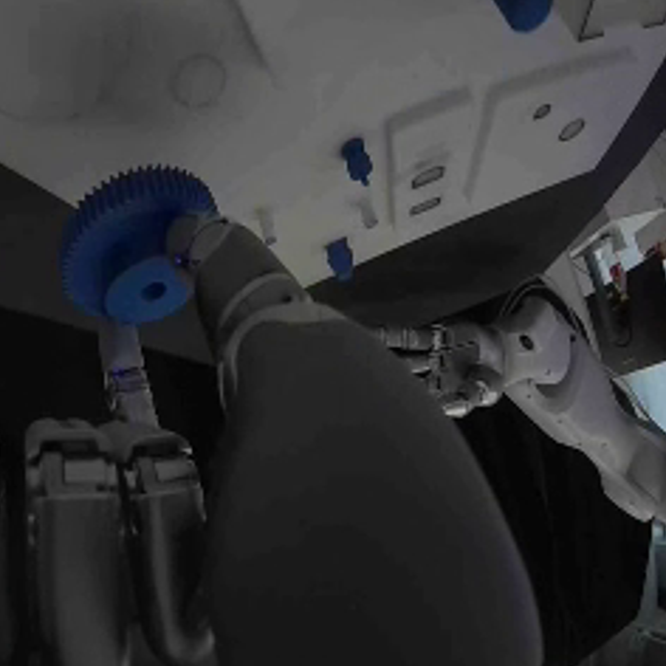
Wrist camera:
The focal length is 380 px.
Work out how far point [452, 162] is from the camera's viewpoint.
25 centimeters
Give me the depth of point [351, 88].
17 centimeters
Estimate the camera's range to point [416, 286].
51 centimeters
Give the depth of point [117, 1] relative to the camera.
9 centimeters
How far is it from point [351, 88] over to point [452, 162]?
10 centimeters
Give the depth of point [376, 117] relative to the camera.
20 centimeters
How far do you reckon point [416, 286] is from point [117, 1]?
45 centimeters
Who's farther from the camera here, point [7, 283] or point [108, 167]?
point [7, 283]
